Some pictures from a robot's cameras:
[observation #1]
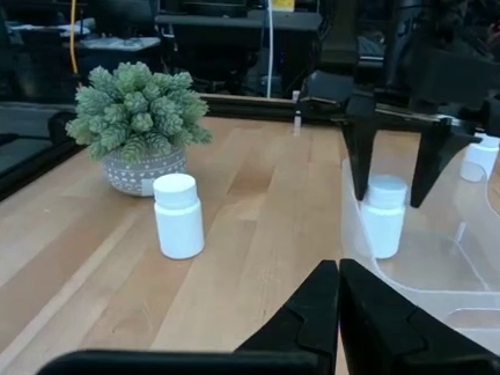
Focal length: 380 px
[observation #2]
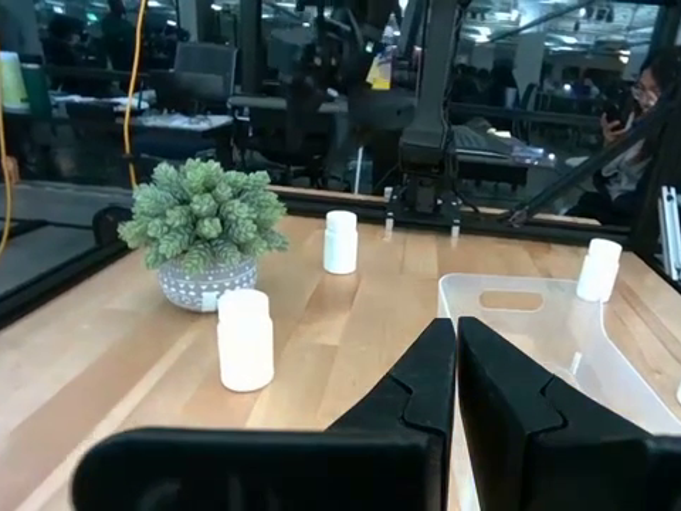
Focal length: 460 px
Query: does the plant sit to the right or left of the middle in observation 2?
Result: left
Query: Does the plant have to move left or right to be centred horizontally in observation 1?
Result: right
